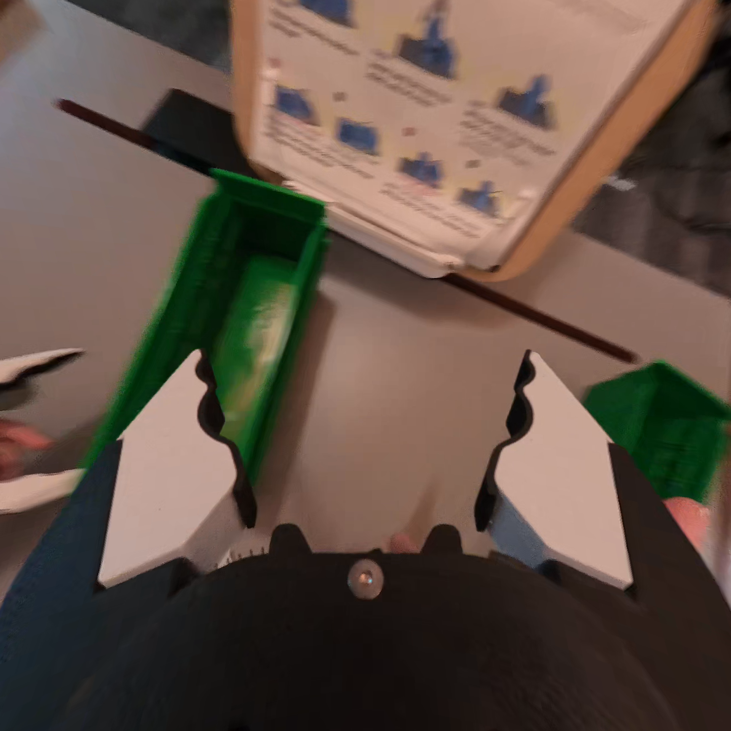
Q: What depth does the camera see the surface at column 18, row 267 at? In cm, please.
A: 38.4 cm
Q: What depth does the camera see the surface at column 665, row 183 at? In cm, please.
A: 147.7 cm
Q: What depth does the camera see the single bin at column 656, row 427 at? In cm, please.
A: 39.1 cm
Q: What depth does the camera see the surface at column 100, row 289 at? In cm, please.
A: 39.0 cm
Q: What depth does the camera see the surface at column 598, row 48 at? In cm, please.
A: 21.1 cm
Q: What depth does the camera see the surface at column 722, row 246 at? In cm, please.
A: 143.6 cm
